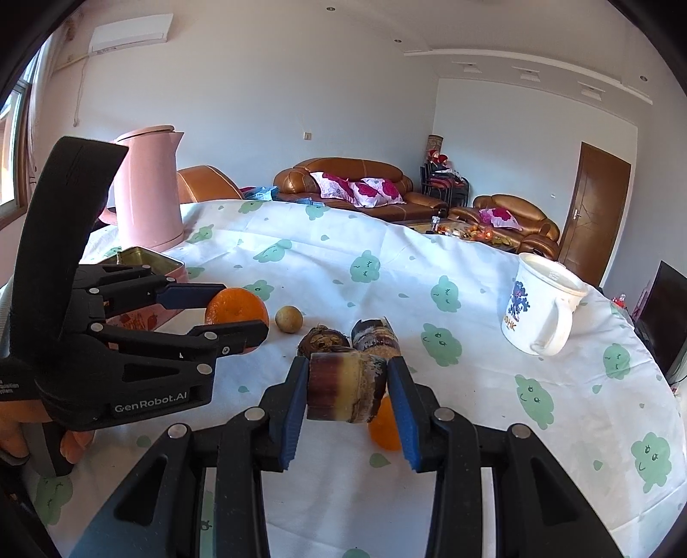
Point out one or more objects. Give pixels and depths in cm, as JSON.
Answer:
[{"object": "pink kettle", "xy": [146, 189], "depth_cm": 32.3}]

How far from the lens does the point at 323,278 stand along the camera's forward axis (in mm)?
340

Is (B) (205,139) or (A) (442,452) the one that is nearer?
(A) (442,452)

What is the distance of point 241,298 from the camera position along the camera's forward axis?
16.8 cm

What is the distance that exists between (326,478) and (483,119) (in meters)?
4.710

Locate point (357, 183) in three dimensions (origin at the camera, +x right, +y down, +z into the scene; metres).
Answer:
(0.116, -1.207, 2.658)

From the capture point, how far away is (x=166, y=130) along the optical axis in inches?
12.07

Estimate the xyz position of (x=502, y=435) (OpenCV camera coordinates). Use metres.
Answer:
(0.051, 0.046, 0.066)

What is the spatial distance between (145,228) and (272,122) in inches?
101.04

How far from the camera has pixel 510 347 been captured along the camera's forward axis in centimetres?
26.0

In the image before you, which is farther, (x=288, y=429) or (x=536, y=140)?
(x=536, y=140)

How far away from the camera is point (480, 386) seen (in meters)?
0.206

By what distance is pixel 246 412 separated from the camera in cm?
7.7

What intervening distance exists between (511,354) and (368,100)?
12.094 feet

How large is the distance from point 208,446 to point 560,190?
433.1 cm

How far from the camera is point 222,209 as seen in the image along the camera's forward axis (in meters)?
0.458

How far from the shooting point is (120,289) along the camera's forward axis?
0.116 meters
